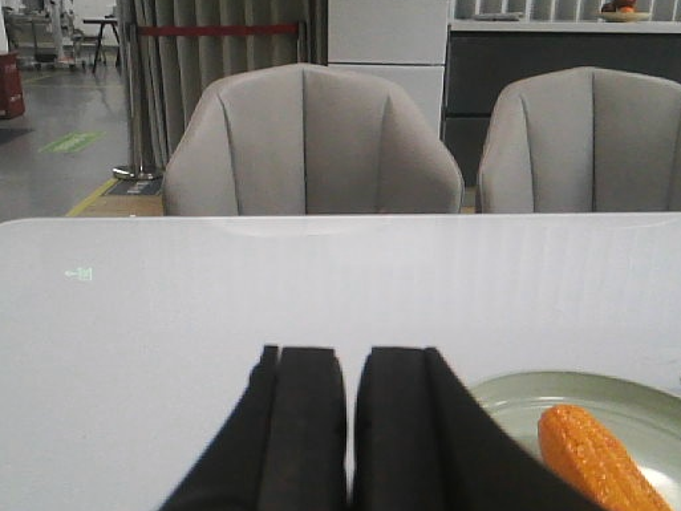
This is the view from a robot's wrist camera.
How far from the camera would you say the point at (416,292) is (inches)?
about 25.5in
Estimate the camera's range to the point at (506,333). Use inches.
about 22.3in
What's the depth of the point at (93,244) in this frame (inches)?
about 29.9in
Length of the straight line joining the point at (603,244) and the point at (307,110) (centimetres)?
about 58.1cm
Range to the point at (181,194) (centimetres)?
about 101.4cm
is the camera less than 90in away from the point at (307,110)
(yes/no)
yes
